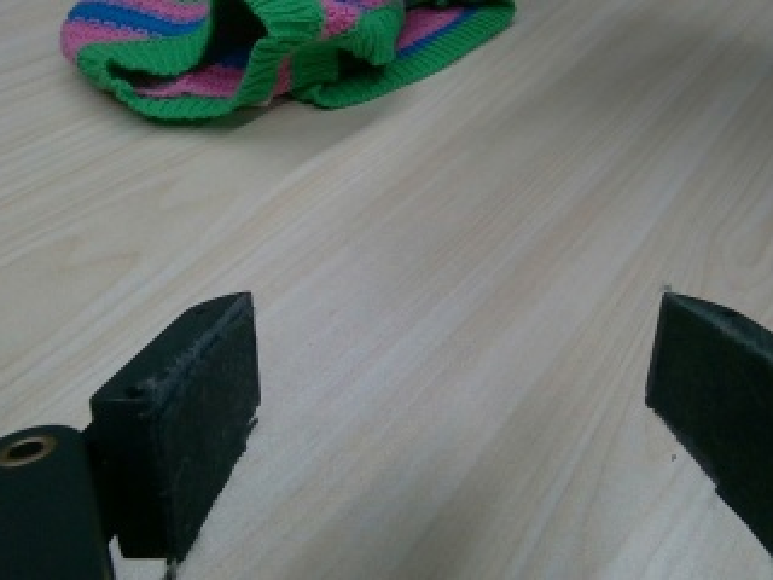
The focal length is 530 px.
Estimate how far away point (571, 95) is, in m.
0.260
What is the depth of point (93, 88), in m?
0.234
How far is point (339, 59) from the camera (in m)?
0.238
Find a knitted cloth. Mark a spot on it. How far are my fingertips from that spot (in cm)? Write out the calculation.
Where the fingertips would meet: at (453, 325), depth ≈ 11.4 cm
Knitted cloth: at (192, 59), depth ≈ 23.1 cm
Ahead = object depth - fingertip depth = 23.1 - 11.4 = 11.7 cm
Right of the fingertips ≈ -10.6 cm
Down from the fingertips ≈ -11.0 cm
Distance = √(ahead² + right² + down²) = √(11.7² + (-10.6)² + (-11.0)²) = 19.2 cm
